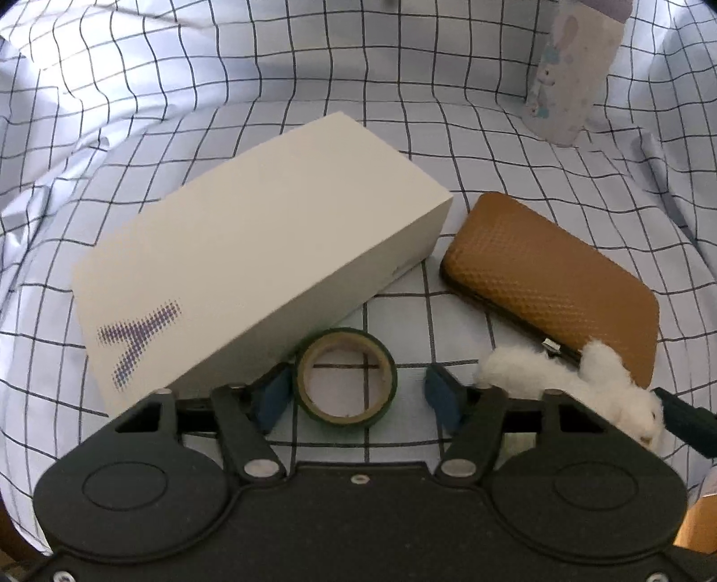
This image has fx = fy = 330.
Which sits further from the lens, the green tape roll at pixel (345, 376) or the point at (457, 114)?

The point at (457, 114)

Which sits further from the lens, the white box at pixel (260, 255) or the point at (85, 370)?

The point at (85, 370)

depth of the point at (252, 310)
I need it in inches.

About 4.6 in

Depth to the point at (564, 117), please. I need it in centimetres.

About 23.2 cm

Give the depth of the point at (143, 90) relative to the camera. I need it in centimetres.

About 22.9 cm

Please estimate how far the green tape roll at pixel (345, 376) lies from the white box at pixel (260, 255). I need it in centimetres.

About 7.1 cm

